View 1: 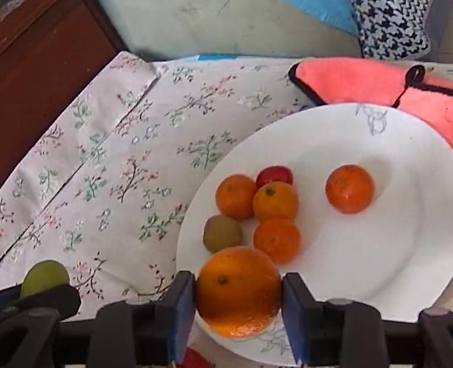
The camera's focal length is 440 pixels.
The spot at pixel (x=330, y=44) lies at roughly 42.9 centimetres from the camera.
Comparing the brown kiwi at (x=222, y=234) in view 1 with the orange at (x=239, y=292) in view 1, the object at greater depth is the brown kiwi.
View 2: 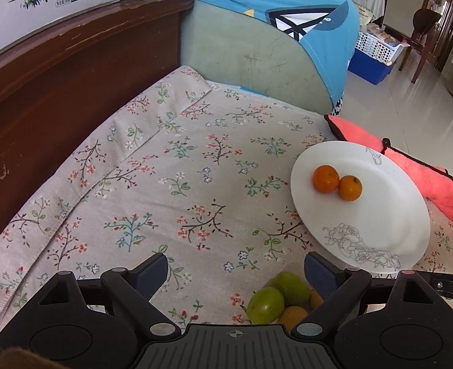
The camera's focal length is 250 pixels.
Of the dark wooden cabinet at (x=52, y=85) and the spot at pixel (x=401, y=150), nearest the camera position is the dark wooden cabinet at (x=52, y=85).
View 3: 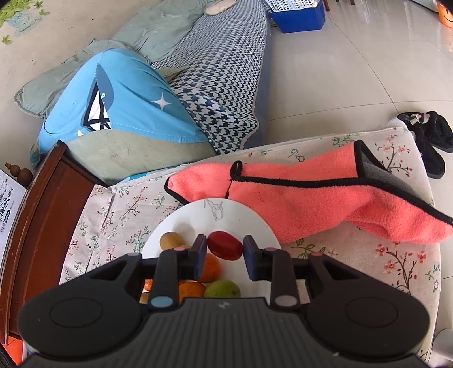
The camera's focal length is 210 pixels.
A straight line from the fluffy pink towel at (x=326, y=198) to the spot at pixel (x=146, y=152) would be 31.0 centimetres long.
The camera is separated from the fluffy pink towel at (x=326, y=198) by 15.1 centimetres.
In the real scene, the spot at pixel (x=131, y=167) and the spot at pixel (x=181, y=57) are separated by 49.9 centimetres, point to point.
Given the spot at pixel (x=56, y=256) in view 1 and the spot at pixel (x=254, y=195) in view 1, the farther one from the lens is the spot at pixel (x=56, y=256) in view 1.
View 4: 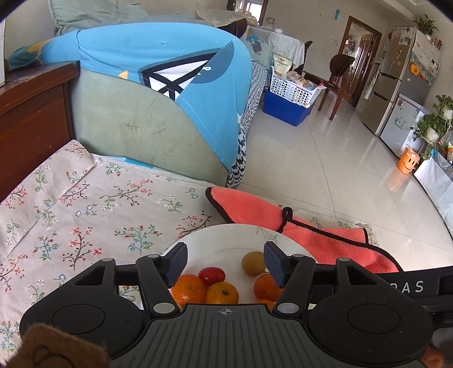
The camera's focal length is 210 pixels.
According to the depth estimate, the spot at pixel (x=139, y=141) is 32.5 centimetres from the camera.
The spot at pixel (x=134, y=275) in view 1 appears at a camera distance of 33.5 centimetres.
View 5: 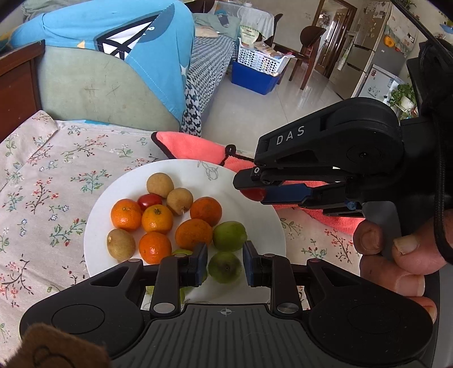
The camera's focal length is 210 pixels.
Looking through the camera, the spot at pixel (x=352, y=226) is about 25.5 centimetres away.
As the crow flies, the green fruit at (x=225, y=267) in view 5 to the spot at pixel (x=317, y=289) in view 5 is 10.1 centimetres.
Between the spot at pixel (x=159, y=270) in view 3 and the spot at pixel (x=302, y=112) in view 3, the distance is 79.7 centimetres.
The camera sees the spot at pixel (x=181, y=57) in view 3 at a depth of 64.9 centimetres.
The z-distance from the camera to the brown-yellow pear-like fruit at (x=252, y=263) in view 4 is 22.4 centimetres.
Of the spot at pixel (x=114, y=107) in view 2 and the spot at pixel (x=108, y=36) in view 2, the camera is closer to the spot at pixel (x=108, y=36) in view 2.
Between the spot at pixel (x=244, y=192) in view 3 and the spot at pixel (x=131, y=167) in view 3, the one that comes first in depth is the spot at pixel (x=244, y=192) in view 3.
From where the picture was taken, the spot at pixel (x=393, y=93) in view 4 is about 186.5 centimetres away.
